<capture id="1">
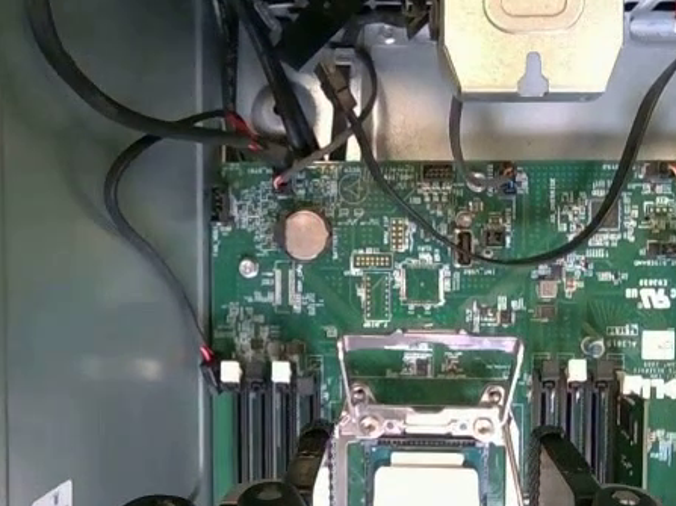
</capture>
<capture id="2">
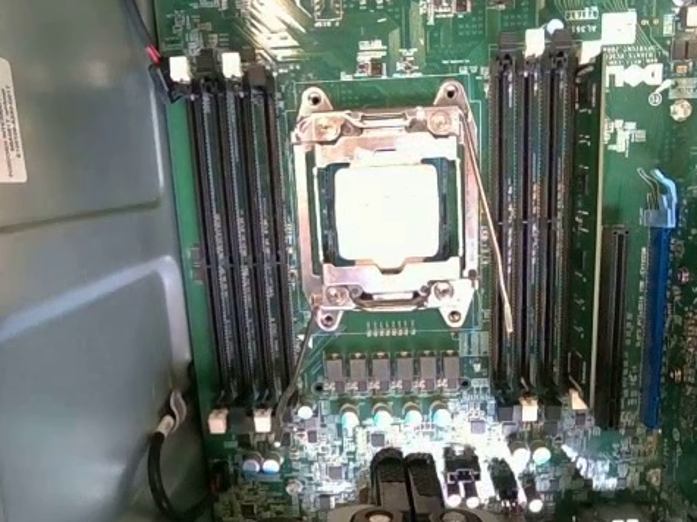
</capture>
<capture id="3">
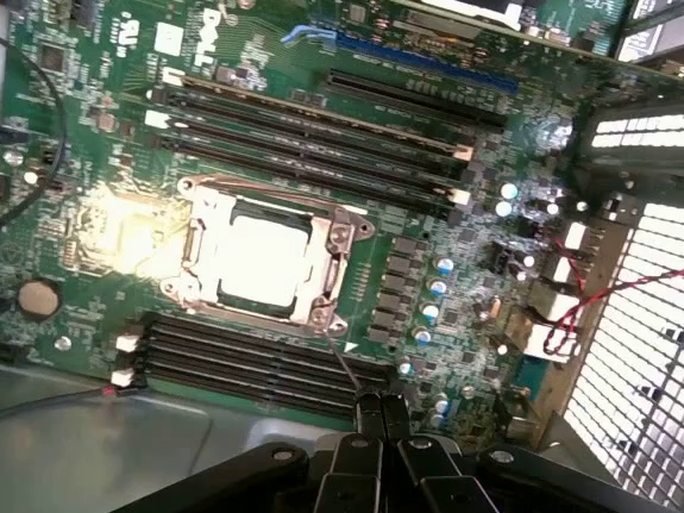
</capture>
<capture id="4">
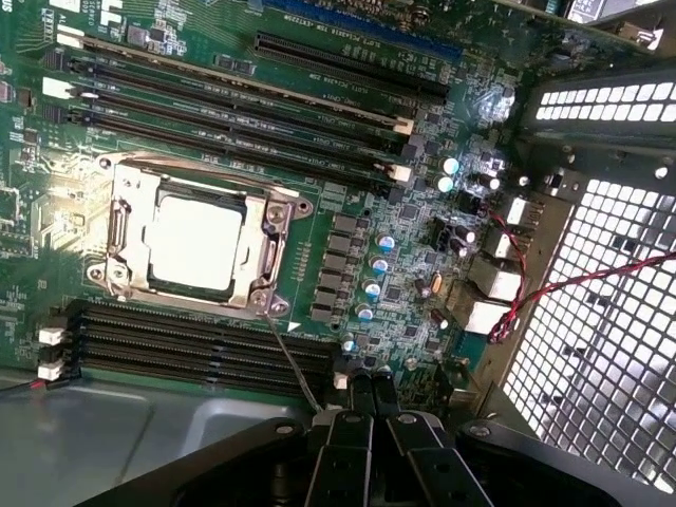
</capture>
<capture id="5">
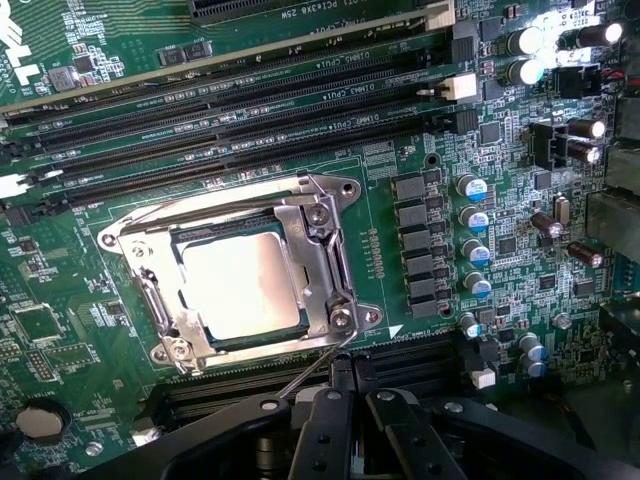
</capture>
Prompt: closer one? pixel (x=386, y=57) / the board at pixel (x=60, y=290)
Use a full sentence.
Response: Of pixel (x=386, y=57) and the board at pixel (x=60, y=290), the camera is closer to pixel (x=386, y=57).

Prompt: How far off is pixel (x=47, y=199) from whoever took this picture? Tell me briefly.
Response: The camera's distance to pixel (x=47, y=199) comes out to 13.4 cm.

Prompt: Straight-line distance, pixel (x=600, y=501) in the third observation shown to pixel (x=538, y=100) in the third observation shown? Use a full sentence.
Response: A string stretched from pixel (x=600, y=501) in the third observation shown to pixel (x=538, y=100) in the third observation shown would measure 20.1 cm.

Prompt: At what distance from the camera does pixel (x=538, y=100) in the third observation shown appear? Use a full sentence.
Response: Along the camera's viewing axis, pixel (x=538, y=100) in the third observation shown is 23.3 cm out.

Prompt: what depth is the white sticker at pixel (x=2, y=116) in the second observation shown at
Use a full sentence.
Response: In camera coordinates, the white sticker at pixel (x=2, y=116) in the second observation shown has a depth of 14.4 cm.

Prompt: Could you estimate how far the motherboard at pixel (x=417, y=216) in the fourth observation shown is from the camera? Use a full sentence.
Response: From the lens, the motherboard at pixel (x=417, y=216) in the fourth observation shown is about 21.5 cm away.

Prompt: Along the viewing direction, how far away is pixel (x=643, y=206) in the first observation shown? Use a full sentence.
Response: Along the camera's viewing axis, pixel (x=643, y=206) in the first observation shown is 23.2 cm out.

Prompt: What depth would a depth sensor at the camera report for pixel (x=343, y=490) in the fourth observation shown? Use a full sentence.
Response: The scene depth at pixel (x=343, y=490) in the fourth observation shown is 7.3 cm.

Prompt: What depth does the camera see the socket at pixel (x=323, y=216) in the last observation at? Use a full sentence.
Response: The depth of the socket at pixel (x=323, y=216) in the last observation is 14.4 cm.

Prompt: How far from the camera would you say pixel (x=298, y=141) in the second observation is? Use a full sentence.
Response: Along the camera's viewing axis, pixel (x=298, y=141) in the second observation is 24.3 cm out.

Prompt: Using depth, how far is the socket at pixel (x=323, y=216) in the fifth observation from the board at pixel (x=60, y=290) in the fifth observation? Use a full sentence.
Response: distance from the socket at pixel (x=323, y=216) in the fifth observation to the board at pixel (x=60, y=290) in the fifth observation is roughly 11.3 cm

